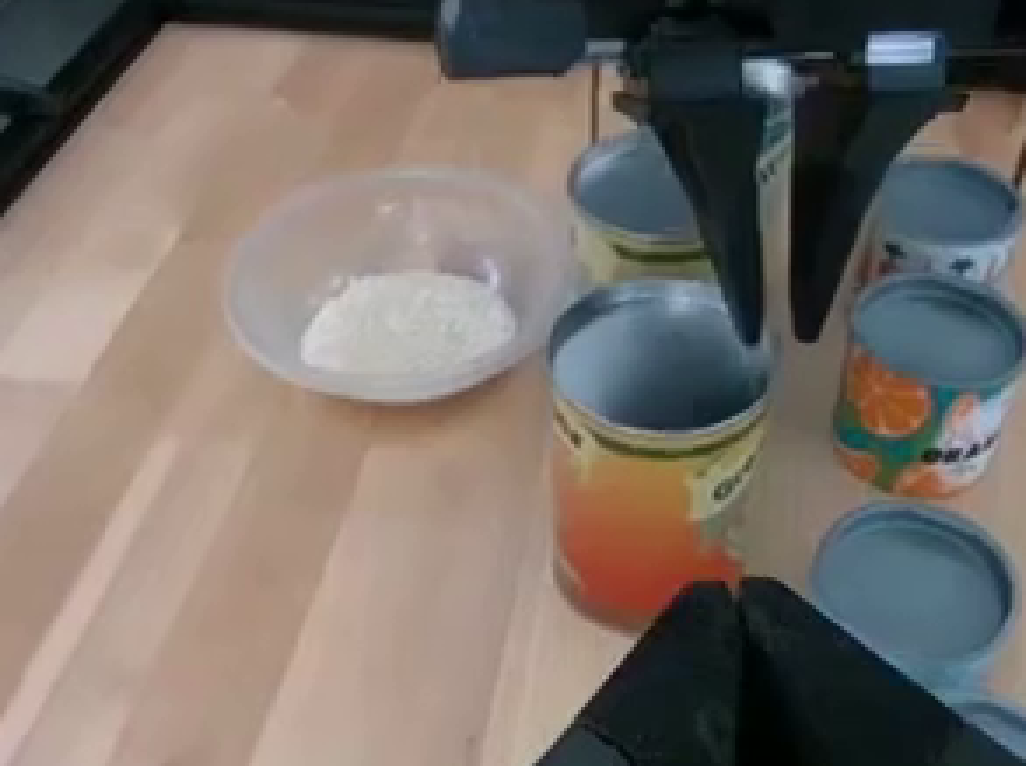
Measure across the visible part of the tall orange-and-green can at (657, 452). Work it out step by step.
Physical span ≈ 5.9 cm
Opposite edges: (555, 452), (758, 452)
Span in pixels = 758 − 555 = 203 px
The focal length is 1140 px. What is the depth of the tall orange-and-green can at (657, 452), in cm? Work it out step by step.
Distance from the camera = focal length × physical span ÷ span in pixels = 1140 × 5.9 ÷ 203 = 33.1 cm
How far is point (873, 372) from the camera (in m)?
0.399
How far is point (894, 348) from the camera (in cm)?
41.0
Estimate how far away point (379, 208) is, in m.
0.554
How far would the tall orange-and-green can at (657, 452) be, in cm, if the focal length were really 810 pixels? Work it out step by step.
Distance from the camera = focal length × physical span ÷ span in pixels = 810 × 5.9 ÷ 203 = 23.5 cm
